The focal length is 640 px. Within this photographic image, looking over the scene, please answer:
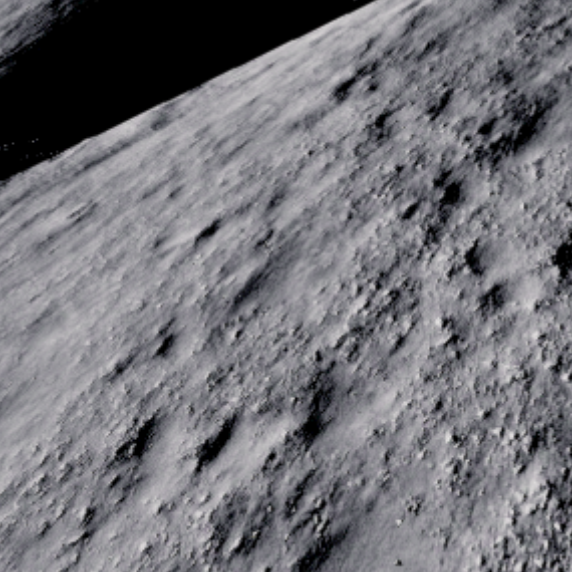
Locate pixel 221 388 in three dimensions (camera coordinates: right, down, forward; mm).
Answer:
(-653, 1077, 7584)

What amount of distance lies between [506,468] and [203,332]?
4.42 metres

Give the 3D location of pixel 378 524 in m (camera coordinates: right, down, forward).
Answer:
(0.78, 1.88, 5.45)

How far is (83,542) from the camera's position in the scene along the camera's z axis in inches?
279

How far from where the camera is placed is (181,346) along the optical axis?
852 cm

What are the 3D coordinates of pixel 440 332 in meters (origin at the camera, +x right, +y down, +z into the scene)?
(1.58, 0.44, 6.44)

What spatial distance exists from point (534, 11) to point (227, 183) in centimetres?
618

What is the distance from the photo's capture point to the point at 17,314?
37.8 feet

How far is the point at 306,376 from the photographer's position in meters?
7.02

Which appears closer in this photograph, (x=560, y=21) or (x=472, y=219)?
(x=472, y=219)

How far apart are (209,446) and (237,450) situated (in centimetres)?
38

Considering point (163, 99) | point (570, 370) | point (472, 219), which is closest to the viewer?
point (570, 370)

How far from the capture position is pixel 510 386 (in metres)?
5.60

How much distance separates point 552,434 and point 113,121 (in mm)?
71190

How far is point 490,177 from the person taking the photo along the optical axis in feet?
25.2

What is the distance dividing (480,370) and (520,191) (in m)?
2.50

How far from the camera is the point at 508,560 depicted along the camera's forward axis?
4707 mm

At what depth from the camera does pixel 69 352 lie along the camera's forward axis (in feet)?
32.1

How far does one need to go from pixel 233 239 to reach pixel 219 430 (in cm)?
339

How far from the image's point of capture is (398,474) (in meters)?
5.65

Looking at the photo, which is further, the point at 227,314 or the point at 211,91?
the point at 211,91

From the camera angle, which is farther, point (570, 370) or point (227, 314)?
point (227, 314)

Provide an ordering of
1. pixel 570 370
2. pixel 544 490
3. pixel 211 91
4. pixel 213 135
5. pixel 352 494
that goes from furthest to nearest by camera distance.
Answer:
pixel 211 91, pixel 213 135, pixel 352 494, pixel 570 370, pixel 544 490
